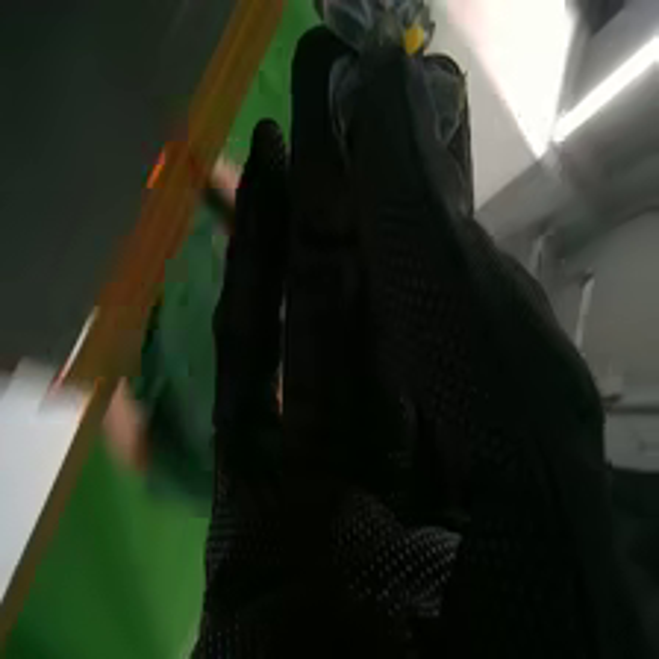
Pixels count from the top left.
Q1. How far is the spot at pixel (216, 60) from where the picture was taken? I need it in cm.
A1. 31.9 cm

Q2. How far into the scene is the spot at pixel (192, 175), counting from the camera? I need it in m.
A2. 0.369 m

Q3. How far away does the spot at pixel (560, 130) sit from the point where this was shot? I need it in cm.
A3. 298.1 cm

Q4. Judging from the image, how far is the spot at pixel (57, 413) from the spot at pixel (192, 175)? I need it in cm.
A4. 18.5 cm

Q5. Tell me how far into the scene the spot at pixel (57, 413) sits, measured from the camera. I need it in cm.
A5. 25.3 cm

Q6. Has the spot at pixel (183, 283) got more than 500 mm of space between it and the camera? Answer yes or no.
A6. yes

